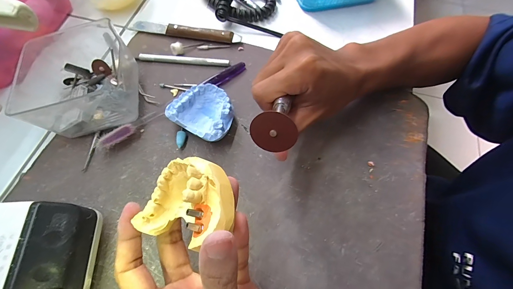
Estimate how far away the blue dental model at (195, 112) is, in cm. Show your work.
Endpoints: (173, 99), (228, 131)
Real span ≈ 7.0 cm
Span in the image = sqrt((228 - 173)^2 + (131 - 99)^2) = 64 px
Focal length ≈ 250 px
Distance = focal length * real span / span in the image = 250 * 7.0 / 64 = 27.3 cm
